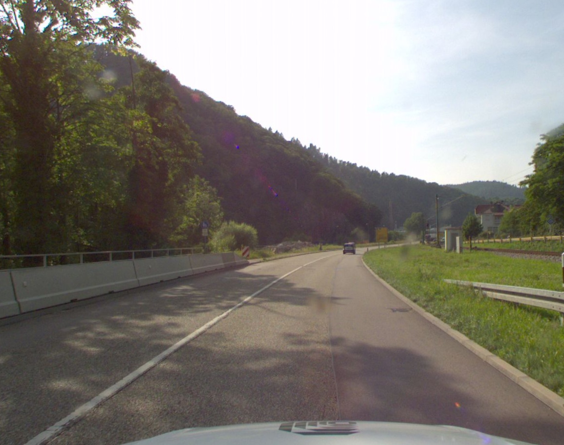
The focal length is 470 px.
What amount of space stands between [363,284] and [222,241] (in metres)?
33.6

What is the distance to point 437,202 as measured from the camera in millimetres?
65616

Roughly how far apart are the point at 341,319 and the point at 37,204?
1677cm

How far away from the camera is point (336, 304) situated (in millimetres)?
11925

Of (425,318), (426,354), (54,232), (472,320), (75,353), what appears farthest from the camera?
(54,232)

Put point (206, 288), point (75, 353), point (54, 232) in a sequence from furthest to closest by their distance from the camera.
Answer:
point (54, 232)
point (206, 288)
point (75, 353)

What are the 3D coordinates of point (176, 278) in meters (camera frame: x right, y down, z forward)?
(-4.24, 2.29, 19.64)

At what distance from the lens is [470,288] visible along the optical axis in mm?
11595

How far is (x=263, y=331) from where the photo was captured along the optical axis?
8.41 meters

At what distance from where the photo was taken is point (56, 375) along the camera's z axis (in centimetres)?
578

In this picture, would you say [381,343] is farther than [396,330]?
No

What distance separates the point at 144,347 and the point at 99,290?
6.86 meters

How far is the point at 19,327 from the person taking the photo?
30.6 feet

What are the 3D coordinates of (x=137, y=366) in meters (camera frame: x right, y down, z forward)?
(-1.80, 1.82, 6.07)

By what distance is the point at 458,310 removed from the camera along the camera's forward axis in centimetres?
908

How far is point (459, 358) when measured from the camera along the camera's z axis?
6.02 metres

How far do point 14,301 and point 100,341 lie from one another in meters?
3.36

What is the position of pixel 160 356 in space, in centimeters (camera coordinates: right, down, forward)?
(-165, 185, 660)

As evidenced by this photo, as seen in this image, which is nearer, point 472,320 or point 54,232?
point 472,320

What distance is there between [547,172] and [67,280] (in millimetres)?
50953

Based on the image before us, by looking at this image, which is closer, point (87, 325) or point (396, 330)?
point (396, 330)

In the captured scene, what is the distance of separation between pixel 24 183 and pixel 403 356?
19.7 meters

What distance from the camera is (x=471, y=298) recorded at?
1041 centimetres
